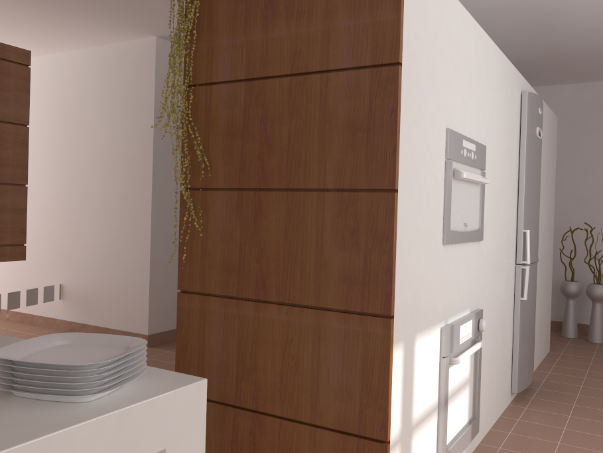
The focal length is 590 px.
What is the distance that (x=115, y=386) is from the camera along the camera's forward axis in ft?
3.30

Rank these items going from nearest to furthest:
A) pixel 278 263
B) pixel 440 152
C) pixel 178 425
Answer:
pixel 178 425, pixel 278 263, pixel 440 152

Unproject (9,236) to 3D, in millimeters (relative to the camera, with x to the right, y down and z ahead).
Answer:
(-1631, 53, 3296)

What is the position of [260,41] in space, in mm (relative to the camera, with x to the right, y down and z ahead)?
(-148, -666, 2113)

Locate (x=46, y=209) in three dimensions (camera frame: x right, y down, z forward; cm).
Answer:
(-233, -16, 540)

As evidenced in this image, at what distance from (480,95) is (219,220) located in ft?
4.54

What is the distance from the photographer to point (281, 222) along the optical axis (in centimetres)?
207

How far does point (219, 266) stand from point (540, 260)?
3070 mm

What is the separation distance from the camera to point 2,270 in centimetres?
573

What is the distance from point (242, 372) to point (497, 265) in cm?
164

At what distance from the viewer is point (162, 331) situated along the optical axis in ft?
16.1

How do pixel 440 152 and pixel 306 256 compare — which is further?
pixel 440 152

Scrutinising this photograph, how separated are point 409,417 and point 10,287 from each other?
4.82 metres

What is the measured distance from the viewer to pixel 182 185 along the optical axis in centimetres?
222

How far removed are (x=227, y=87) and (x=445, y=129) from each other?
0.85 metres

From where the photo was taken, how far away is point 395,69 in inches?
72.9

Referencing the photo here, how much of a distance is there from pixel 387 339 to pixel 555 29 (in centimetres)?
334

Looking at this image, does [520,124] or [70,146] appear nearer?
[520,124]

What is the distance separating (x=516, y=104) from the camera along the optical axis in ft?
11.3

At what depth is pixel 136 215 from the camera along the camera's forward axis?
15.8 feet

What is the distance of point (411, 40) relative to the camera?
193 cm

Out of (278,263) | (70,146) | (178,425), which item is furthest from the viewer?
(70,146)

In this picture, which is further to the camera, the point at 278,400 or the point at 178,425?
the point at 278,400
